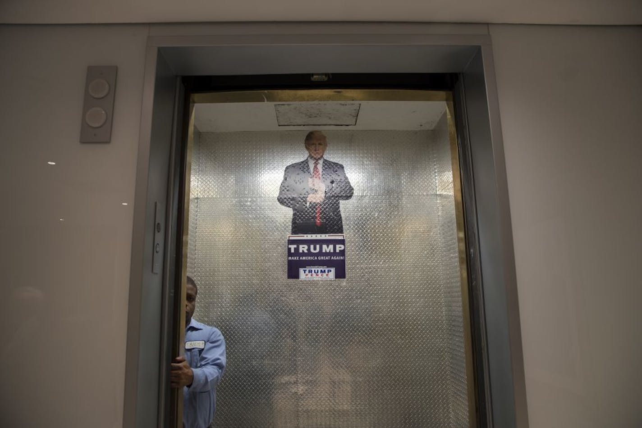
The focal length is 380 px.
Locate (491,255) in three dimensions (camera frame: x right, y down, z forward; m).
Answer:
(0.71, 0.17, 1.57)

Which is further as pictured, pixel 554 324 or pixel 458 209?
pixel 458 209

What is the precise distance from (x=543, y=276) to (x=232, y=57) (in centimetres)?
160

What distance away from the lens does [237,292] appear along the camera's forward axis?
193 centimetres

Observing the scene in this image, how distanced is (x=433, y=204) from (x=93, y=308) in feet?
5.26

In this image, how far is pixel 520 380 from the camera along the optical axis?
1.40m

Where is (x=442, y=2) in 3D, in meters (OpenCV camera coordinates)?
(0.49, -0.85, 1.52)

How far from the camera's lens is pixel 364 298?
6.26 ft

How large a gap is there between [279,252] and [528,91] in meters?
1.36

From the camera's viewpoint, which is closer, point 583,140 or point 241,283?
point 583,140

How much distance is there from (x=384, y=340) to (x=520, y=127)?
1.16 metres

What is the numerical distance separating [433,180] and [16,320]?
1927mm

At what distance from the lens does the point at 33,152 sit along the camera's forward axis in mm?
1526

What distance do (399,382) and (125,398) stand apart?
121 cm

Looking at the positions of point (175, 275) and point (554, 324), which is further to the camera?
point (175, 275)

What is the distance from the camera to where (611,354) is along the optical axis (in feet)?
4.76

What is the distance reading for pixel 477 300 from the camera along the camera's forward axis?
5.62ft

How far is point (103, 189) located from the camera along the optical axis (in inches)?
58.6

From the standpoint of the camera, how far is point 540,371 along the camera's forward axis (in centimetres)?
141

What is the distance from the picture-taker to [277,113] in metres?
2.06

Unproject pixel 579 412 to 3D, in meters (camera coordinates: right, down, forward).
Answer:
(0.96, 0.74, 1.40)
